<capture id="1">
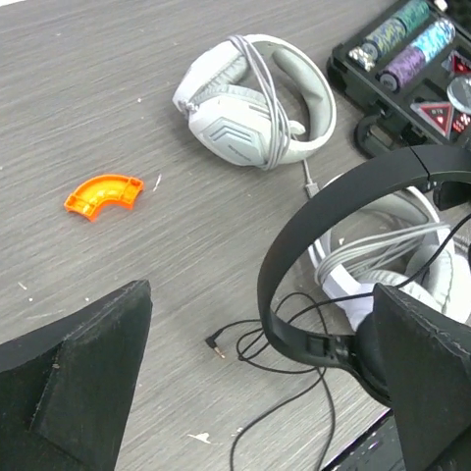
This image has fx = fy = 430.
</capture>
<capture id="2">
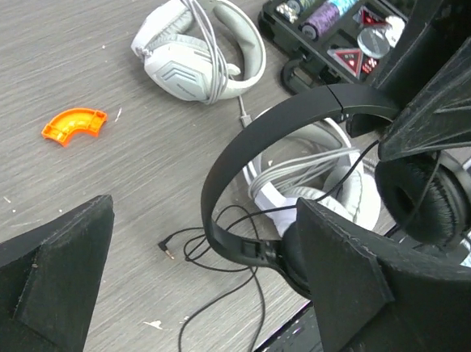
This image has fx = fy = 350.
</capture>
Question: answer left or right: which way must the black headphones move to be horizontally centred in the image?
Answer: Left.

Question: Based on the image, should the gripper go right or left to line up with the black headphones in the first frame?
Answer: Right.

